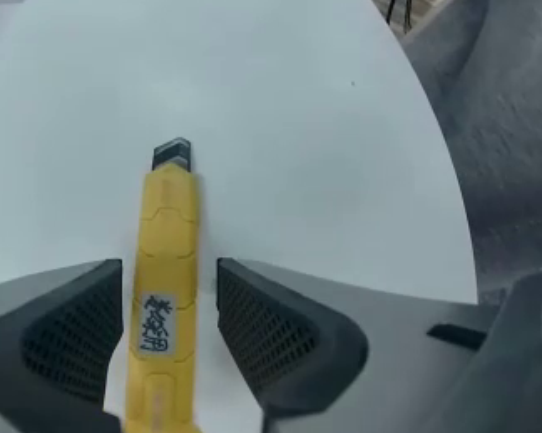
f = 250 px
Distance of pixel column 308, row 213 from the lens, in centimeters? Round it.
Depth: 15 centimeters.
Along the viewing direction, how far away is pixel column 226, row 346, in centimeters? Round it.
It's roughly 12 centimeters from the lens.
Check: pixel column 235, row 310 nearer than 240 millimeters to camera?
yes
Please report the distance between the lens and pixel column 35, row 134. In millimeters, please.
96 millimeters or so.
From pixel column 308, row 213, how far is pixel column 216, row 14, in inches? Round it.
Around 7 inches.
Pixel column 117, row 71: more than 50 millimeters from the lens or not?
yes
